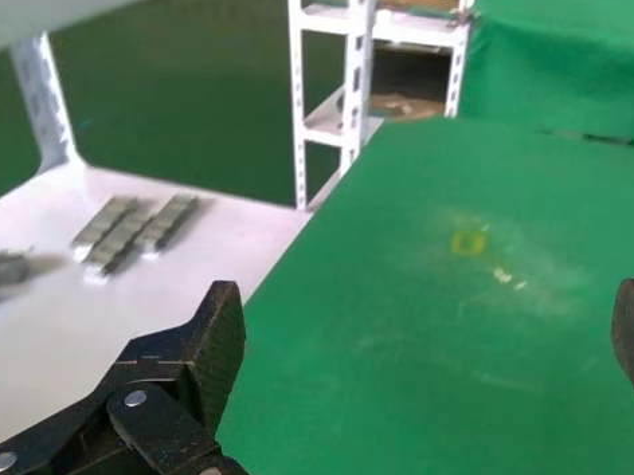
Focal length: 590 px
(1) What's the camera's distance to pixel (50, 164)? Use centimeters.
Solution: 96.2cm
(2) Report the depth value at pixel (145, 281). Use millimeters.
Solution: 725mm
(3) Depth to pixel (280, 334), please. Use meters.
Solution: 0.480m
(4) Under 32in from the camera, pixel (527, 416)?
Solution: Yes
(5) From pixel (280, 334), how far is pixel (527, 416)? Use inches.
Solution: 8.0in
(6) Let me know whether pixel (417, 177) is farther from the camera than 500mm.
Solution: Yes
